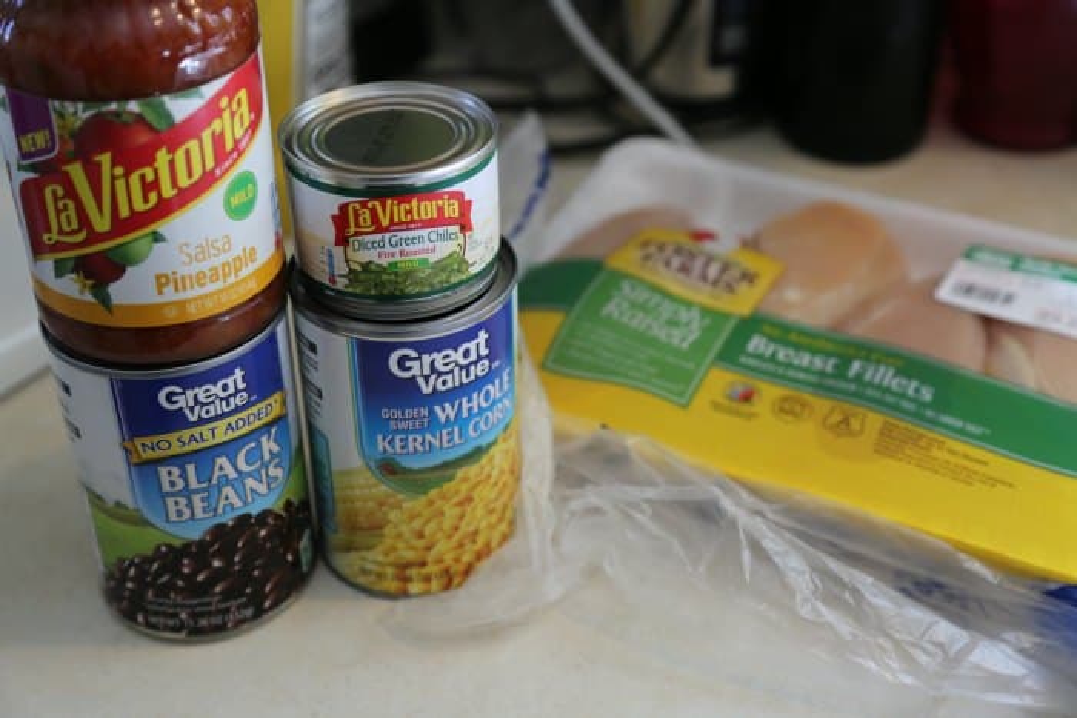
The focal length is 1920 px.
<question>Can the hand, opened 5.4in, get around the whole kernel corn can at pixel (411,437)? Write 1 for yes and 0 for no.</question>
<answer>1</answer>
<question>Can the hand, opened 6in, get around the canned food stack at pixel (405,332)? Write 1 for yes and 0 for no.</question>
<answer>1</answer>
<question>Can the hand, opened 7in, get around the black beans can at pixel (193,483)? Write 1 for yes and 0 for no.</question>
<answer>1</answer>
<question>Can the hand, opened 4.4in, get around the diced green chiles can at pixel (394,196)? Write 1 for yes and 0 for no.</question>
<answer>1</answer>
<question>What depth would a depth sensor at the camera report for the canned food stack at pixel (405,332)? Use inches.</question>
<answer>24.1in.</answer>
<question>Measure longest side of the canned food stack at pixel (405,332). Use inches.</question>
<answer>6.5in.</answer>
